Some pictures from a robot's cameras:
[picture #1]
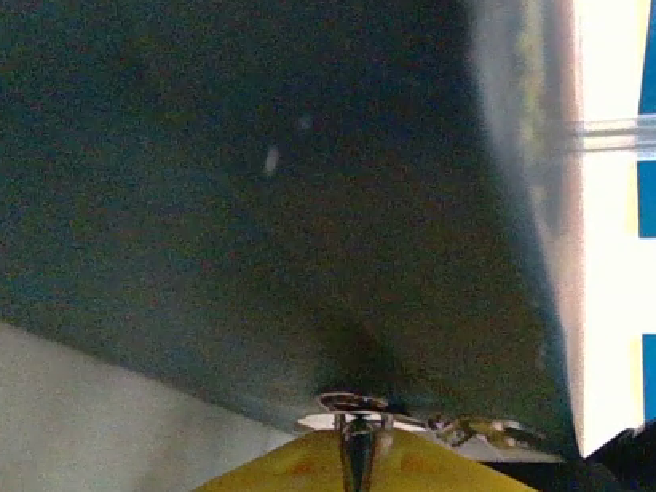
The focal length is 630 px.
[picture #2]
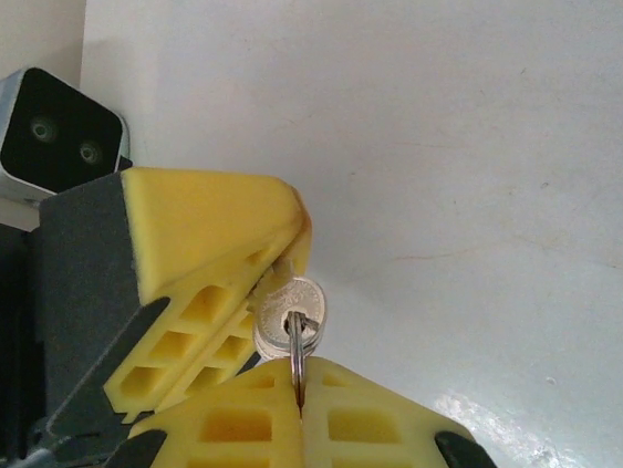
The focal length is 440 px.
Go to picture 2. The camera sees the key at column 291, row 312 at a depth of 9.6 cm.
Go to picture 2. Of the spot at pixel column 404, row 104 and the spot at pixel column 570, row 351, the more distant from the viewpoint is the spot at pixel column 404, row 104.
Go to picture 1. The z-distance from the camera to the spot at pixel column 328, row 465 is 8.0 cm.
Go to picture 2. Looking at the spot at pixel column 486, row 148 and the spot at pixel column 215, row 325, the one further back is the spot at pixel column 486, row 148.
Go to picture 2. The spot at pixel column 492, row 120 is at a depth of 15.7 cm.
